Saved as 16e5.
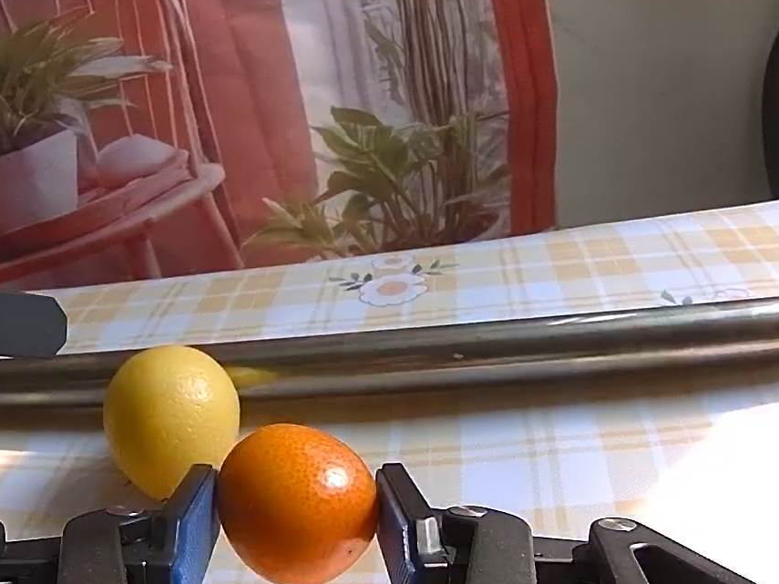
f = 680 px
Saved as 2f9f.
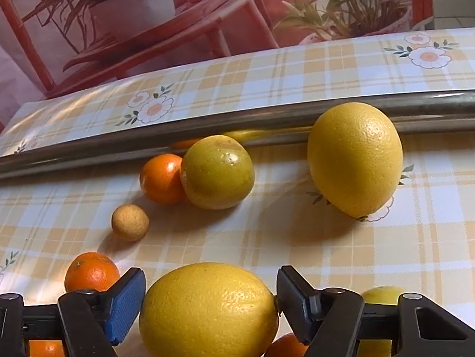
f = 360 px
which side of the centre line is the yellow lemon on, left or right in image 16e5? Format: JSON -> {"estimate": "left"}
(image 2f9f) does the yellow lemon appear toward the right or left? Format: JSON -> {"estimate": "right"}
